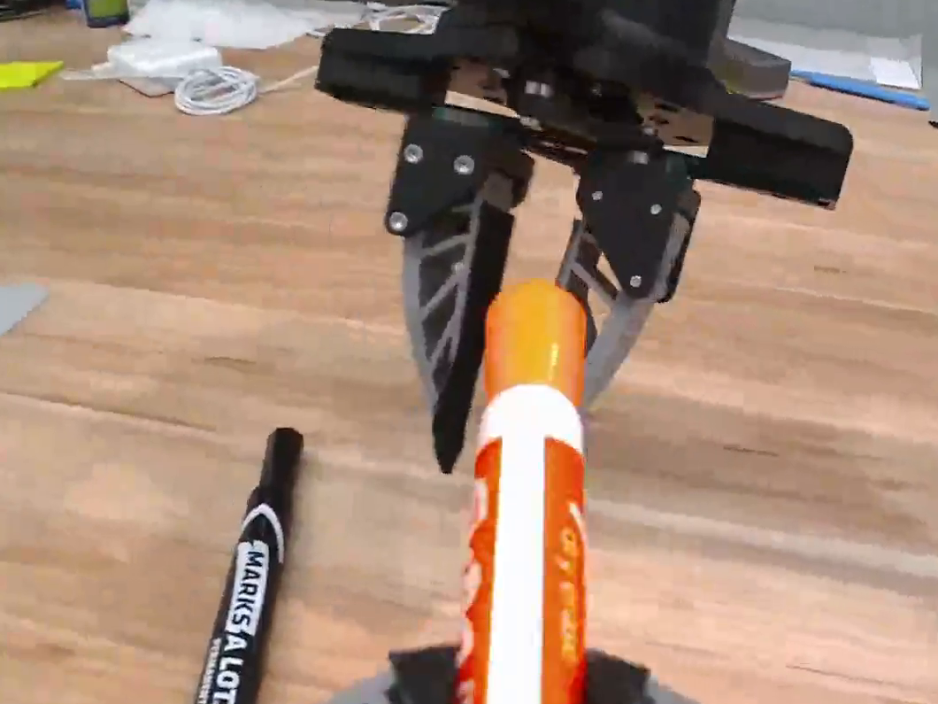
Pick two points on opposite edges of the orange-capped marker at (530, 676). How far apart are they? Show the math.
Physical span ≈ 1.6 cm
Opposite edges: (456, 676), (583, 676)
Span in the image = 583 − 456 = 127 px
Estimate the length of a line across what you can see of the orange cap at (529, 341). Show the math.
Physical span ≈ 1.7 cm
Opposite edges: (486, 340), (585, 343)
Span in the image = √((585 − 486)² + (343 − 340)²) = 99 px
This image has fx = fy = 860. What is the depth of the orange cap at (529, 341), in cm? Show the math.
Depth = focal length × physical span ÷ span in the image = 860 × 1.7 ÷ 99 = 14.8 cm
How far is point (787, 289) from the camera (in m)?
0.48
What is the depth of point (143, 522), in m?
0.32
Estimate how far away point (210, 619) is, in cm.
28.9
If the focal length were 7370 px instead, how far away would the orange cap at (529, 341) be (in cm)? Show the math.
Depth = focal length × physical span ÷ span in the image = 7370 × 1.7 ÷ 99 = 126.6 cm
